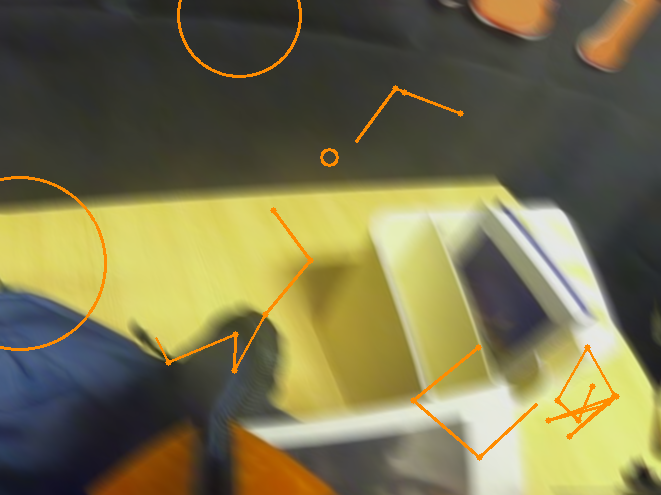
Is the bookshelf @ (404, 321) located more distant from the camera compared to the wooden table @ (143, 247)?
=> no
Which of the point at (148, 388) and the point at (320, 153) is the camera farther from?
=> the point at (320, 153)
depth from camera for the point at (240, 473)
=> 10.8 cm
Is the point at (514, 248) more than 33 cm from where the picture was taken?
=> yes
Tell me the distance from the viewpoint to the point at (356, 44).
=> 50.7 cm
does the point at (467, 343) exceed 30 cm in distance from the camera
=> yes
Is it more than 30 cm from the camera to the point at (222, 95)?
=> yes
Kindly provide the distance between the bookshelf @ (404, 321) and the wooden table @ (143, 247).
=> 35.7 cm
